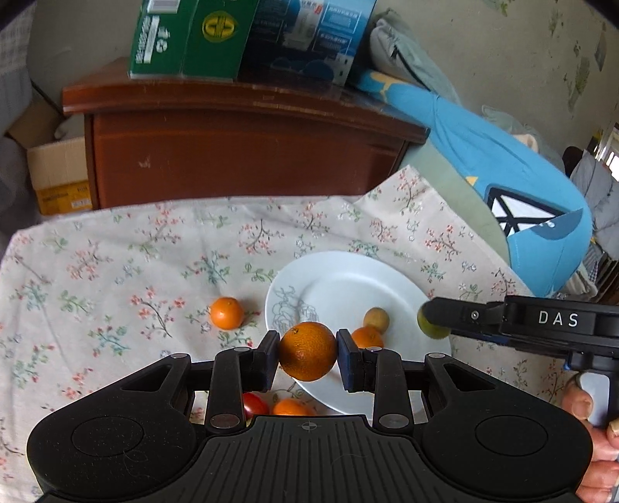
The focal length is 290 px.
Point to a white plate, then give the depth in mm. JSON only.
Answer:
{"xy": [340, 287], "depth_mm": 322}

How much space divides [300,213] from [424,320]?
26.6 cm

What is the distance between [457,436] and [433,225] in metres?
0.39

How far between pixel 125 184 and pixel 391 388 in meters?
0.34

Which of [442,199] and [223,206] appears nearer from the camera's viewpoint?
[223,206]

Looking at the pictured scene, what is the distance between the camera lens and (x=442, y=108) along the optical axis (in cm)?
37.4

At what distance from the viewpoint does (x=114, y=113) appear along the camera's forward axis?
0.21 metres

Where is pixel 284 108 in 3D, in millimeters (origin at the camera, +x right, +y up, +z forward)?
(-28, 176, 284)

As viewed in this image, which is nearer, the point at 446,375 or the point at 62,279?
the point at 446,375

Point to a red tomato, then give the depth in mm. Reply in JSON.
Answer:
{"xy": [254, 404], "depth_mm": 191}

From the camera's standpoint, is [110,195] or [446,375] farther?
[110,195]

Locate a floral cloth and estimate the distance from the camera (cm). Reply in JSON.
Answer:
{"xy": [116, 263], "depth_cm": 25.3}

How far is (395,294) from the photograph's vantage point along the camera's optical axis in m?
0.34

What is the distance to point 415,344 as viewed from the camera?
0.951 feet

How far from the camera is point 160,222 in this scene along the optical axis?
30.7 centimetres

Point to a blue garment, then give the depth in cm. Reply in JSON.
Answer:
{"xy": [502, 175], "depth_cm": 30.5}

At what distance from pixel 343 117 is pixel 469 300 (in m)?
0.30

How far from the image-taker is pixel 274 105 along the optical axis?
0.28 meters

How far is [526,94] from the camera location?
87.0 centimetres

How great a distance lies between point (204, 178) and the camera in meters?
0.33

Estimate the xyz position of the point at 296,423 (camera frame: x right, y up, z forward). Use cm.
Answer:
(-0.3, -3.6, 6.0)

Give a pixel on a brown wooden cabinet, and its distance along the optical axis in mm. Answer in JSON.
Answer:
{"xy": [239, 154], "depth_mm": 322}

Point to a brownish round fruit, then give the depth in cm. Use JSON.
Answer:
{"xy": [376, 319], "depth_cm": 27.2}
